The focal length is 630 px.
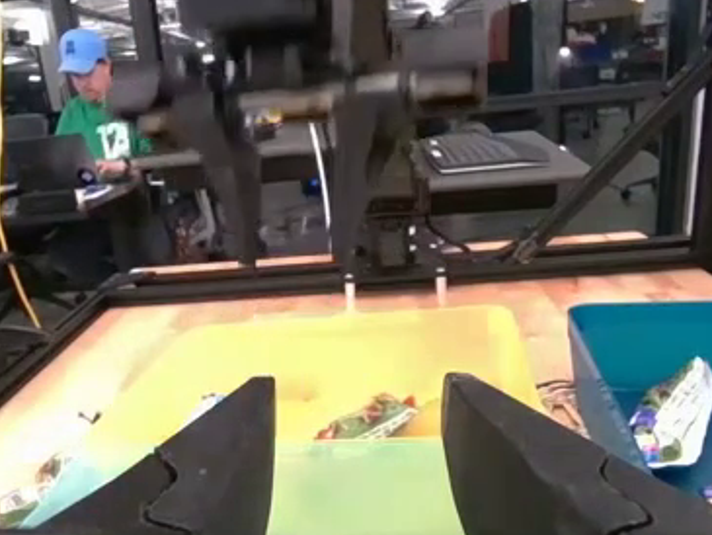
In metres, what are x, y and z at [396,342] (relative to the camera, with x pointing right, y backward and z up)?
(0.030, -0.487, -0.058)

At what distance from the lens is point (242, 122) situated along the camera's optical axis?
301 mm

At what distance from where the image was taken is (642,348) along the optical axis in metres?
0.471

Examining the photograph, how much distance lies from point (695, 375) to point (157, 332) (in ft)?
1.665

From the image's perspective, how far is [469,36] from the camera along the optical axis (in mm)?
274

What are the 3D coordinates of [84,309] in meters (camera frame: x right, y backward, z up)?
(-0.326, -0.732, -0.050)

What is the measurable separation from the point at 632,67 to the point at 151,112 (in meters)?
3.485

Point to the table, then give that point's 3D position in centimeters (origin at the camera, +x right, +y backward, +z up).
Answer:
(121, 340), at (-25.5, -66.6, -8.0)

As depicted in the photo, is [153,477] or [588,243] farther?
[588,243]

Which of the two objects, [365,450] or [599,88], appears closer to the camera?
[365,450]

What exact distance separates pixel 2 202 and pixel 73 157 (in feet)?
0.922

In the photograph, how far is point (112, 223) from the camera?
201.4cm

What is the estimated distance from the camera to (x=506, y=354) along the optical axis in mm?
454

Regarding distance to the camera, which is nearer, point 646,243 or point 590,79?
point 646,243

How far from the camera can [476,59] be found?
27.3 cm

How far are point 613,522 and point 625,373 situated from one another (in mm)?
452

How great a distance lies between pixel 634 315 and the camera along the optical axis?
0.468 metres

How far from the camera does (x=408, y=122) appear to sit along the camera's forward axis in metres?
0.286
